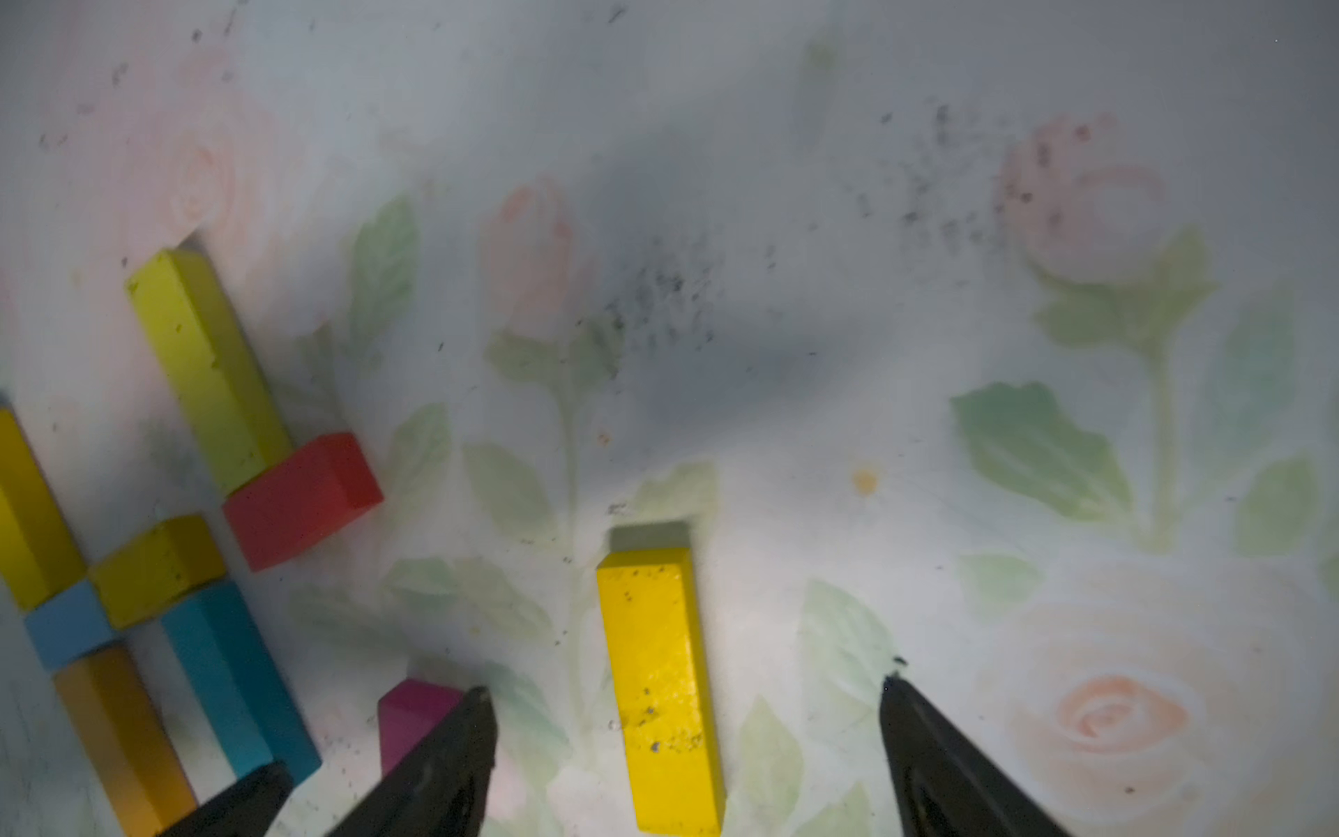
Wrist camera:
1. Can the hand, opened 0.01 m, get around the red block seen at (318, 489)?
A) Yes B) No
B
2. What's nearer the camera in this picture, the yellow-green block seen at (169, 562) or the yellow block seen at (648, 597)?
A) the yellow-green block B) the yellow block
B
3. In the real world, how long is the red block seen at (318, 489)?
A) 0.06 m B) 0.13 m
A
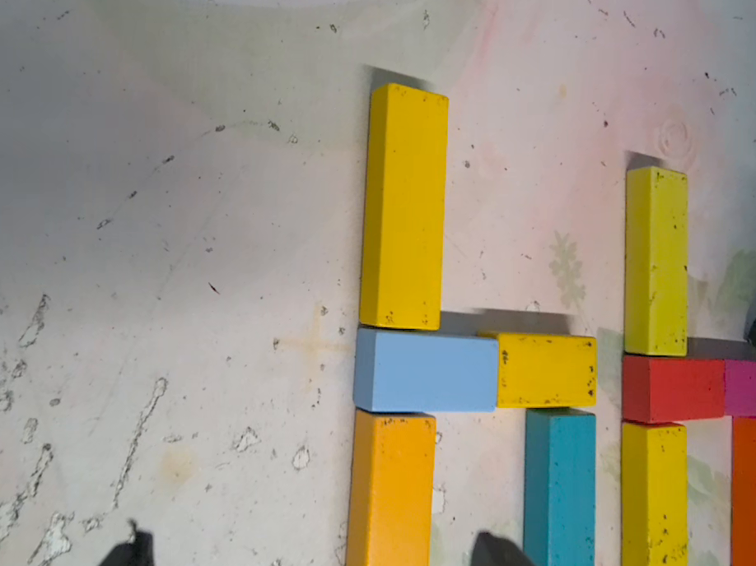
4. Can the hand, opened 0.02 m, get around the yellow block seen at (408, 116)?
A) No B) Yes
A
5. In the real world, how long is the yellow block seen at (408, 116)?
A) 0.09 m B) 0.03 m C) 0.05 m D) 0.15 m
A
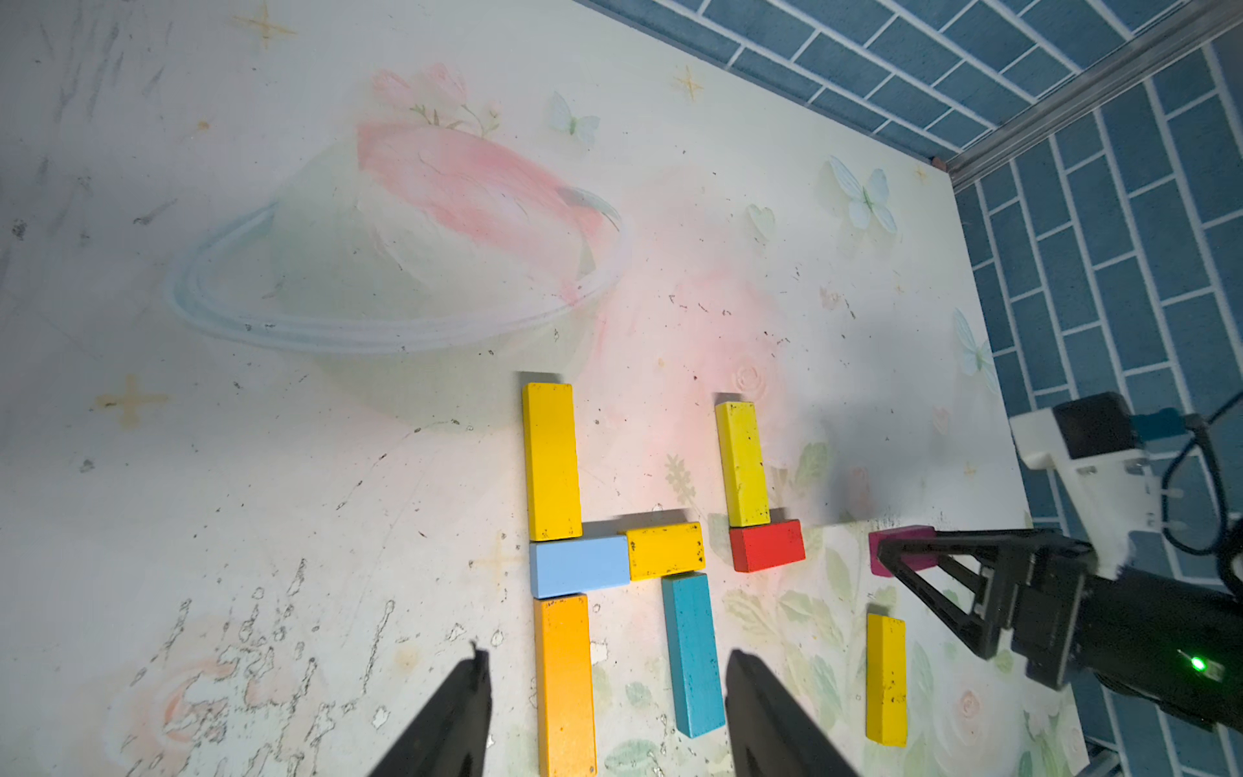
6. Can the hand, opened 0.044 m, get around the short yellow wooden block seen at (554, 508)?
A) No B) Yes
B
